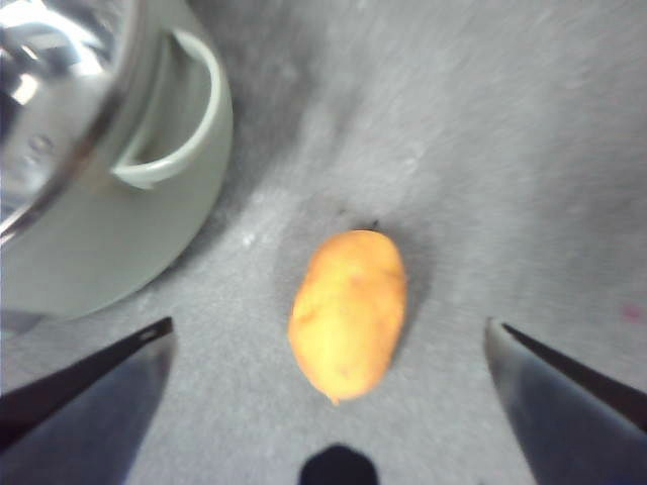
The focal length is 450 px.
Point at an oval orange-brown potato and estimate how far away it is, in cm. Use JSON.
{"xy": [347, 318], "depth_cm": 23.6}
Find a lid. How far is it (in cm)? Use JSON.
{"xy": [66, 50], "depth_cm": 29.4}
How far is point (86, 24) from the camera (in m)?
0.289
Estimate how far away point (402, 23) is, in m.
0.328
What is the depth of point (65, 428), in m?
0.083
